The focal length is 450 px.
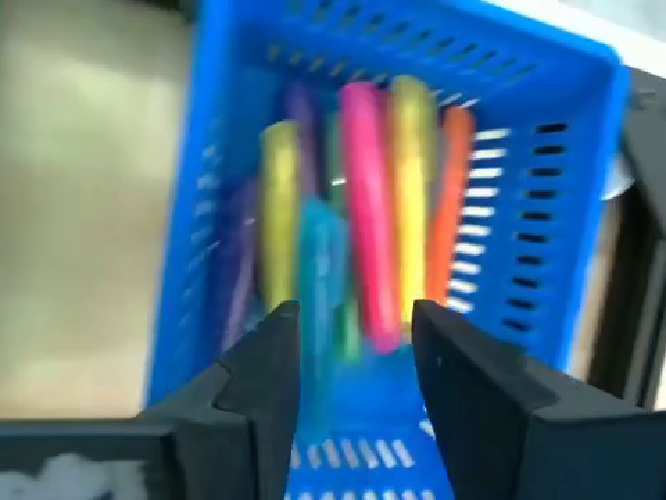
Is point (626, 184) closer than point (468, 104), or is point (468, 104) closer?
point (468, 104)

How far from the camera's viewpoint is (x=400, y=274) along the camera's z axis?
5.86 inches

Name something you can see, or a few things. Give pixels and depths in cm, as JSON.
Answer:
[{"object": "blue bin", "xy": [397, 195], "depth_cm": 14.6}, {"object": "light blue marker", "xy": [323, 278], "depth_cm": 12.9}]

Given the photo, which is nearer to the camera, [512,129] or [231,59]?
[231,59]

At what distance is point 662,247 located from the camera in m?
0.19

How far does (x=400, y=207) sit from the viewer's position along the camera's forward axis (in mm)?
146

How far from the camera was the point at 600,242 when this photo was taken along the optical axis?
203 millimetres

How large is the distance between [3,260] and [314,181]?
0.322 feet

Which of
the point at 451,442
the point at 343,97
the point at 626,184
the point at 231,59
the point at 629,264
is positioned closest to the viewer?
the point at 451,442

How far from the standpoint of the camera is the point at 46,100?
13.2 cm

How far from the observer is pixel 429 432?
0.18 metres

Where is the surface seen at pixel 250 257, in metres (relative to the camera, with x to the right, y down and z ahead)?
(-0.026, 0.002, 0.141)

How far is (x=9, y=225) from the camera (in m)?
0.13

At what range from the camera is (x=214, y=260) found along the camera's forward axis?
0.469 feet

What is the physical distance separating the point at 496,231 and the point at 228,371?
0.12m

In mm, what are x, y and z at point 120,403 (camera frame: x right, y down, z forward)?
(-72, 52, 150)

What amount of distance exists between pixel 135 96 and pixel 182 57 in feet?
0.06

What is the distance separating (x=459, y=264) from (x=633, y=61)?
118 millimetres
